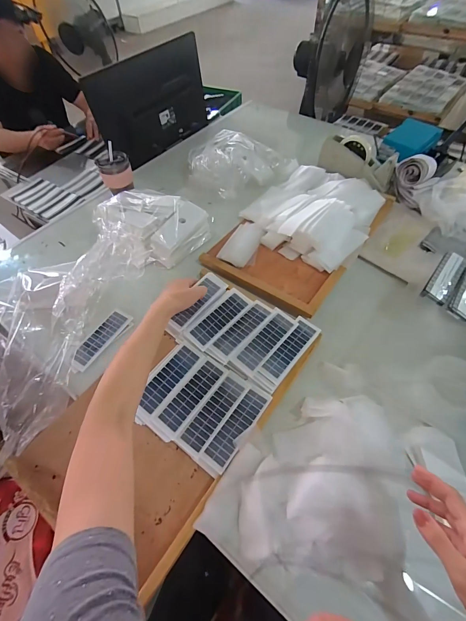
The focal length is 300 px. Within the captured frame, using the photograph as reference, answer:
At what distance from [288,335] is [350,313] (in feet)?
0.543

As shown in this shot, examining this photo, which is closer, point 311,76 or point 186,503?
point 186,503

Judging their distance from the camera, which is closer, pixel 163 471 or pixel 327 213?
pixel 163 471

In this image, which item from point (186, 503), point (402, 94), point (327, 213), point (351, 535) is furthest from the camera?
point (402, 94)

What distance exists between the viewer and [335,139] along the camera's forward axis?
2.812 ft

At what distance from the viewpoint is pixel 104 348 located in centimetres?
59.9

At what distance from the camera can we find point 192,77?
1.066 metres

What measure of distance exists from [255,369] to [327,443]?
16.2 centimetres

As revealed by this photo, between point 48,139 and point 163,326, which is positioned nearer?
point 163,326

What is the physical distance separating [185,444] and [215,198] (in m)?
0.651

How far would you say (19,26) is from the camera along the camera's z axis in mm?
1240

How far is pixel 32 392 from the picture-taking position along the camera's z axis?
0.508m

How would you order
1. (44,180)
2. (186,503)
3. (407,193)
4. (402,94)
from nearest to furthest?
(186,503)
(407,193)
(44,180)
(402,94)

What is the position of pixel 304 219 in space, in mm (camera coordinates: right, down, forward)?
(161, -204, 667)

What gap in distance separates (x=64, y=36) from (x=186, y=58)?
114.7 centimetres

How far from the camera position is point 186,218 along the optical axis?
692 millimetres

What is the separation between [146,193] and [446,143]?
87.9 cm

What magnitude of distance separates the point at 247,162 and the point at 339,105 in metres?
0.791

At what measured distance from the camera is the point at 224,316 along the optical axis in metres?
0.580

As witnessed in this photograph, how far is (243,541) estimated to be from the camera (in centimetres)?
41.1

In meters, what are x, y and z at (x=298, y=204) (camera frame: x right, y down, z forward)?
(0.162, -0.263, 0.735)

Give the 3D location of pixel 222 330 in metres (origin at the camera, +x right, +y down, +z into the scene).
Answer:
(-0.020, 0.039, 0.564)

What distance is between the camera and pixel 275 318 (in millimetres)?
579
